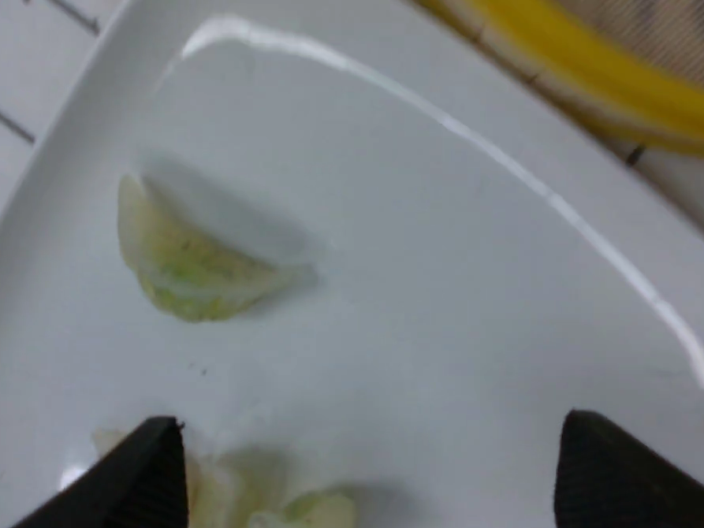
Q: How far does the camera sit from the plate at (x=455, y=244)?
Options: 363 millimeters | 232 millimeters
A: 232 millimeters
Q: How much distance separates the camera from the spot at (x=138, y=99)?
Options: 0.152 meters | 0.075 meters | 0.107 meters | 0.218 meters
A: 0.218 meters
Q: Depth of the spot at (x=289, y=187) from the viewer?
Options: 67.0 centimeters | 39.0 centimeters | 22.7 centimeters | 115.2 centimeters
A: 22.7 centimeters
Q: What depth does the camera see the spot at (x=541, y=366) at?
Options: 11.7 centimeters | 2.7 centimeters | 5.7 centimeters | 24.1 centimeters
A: 24.1 centimeters
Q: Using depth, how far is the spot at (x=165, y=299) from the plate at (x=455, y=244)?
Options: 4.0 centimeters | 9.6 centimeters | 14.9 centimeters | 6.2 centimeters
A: 9.6 centimeters
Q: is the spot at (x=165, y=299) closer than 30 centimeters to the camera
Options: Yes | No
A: Yes
